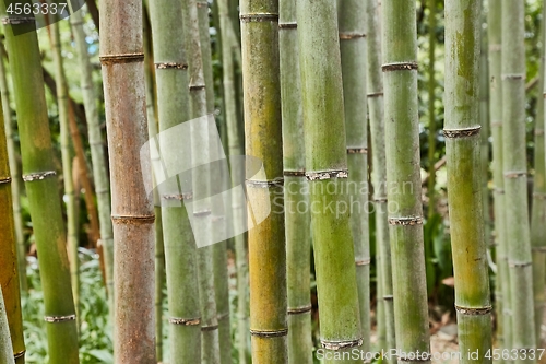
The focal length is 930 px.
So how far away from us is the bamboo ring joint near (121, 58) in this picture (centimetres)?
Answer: Maybe 217 cm.
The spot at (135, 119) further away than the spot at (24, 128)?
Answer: no
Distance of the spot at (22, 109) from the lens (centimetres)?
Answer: Depth: 252 cm.
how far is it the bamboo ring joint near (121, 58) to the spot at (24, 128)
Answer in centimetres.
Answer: 53 cm or so.
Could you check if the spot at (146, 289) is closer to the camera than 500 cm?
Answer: yes
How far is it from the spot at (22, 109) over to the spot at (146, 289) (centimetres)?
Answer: They're about 65 cm apart.
